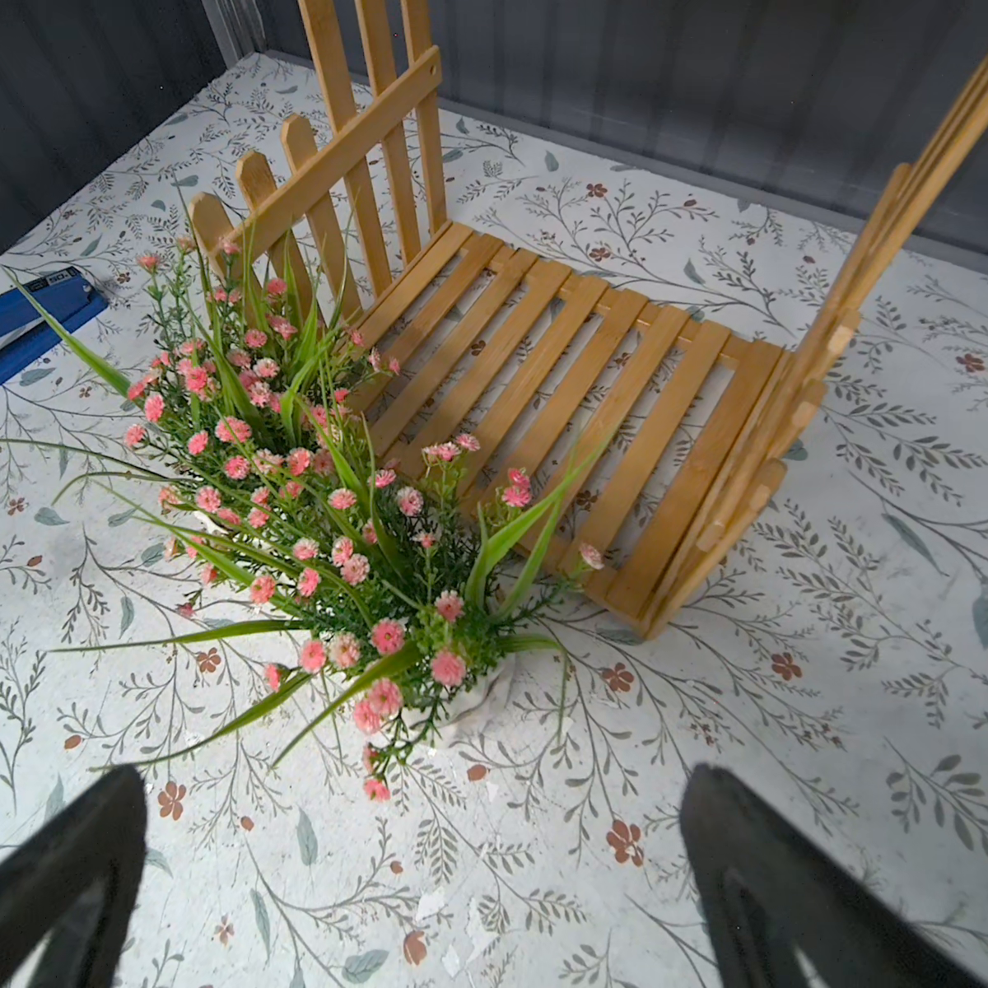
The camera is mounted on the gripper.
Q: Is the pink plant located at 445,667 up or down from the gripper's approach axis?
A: The gripper should go down.
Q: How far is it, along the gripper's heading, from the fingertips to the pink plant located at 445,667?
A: Close to 0.060 m.
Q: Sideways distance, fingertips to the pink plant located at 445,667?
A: Estimate: 0.004 m right.
